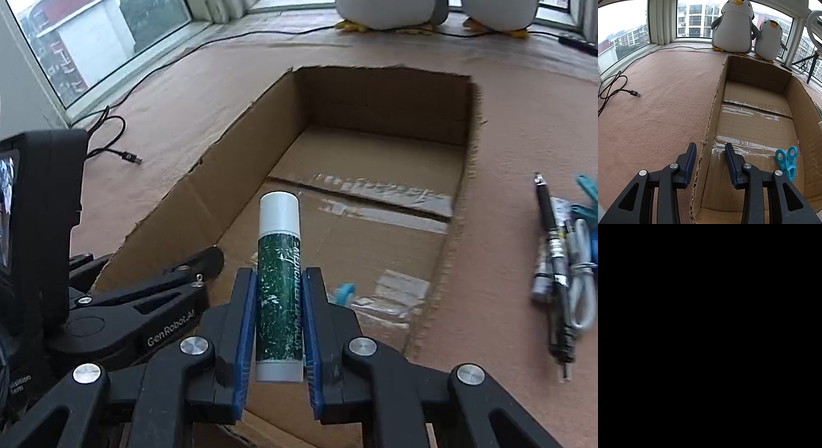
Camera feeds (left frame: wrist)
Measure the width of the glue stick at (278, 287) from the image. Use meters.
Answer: 0.014 m
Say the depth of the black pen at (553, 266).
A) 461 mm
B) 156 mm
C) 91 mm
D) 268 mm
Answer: B
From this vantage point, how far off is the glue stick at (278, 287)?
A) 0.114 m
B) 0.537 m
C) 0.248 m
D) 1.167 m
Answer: A
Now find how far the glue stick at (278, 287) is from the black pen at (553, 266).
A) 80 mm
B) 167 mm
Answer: B
